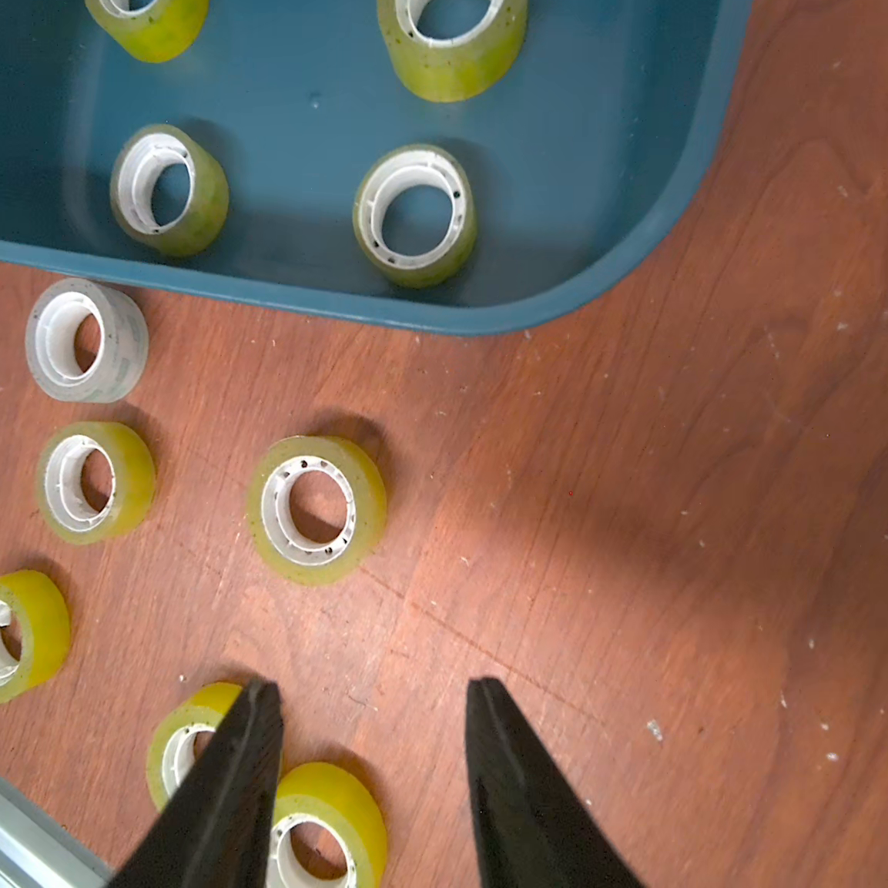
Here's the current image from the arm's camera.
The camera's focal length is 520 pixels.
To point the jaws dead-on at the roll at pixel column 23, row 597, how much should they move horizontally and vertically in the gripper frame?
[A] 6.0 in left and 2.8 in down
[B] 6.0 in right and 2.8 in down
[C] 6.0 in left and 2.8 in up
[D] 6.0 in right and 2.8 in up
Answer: [A]
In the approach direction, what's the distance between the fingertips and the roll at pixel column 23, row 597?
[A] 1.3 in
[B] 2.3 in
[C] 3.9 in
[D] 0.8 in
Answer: [C]
